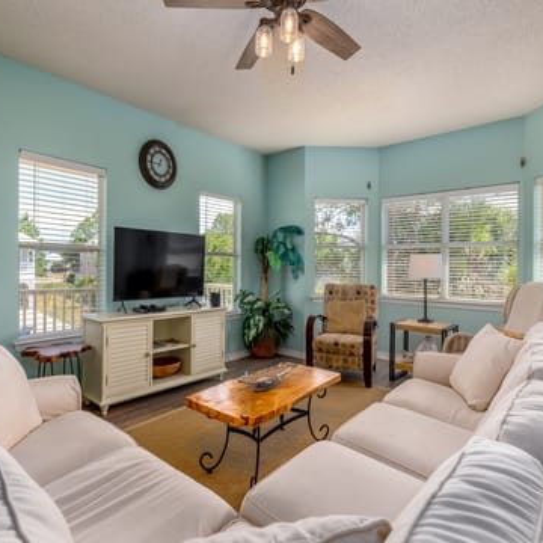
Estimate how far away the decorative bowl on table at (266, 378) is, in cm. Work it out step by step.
Opposite edges: (241, 382), (295, 364)
True size ~ 37.8 cm
Apparent size = sqrt((295 - 241)**2 + (382 - 364)**2) = 57 px
Focal length ~ 360 px
Depth = focal length * true size / apparent size = 360 * 37.8 / 57 = 238.7 cm
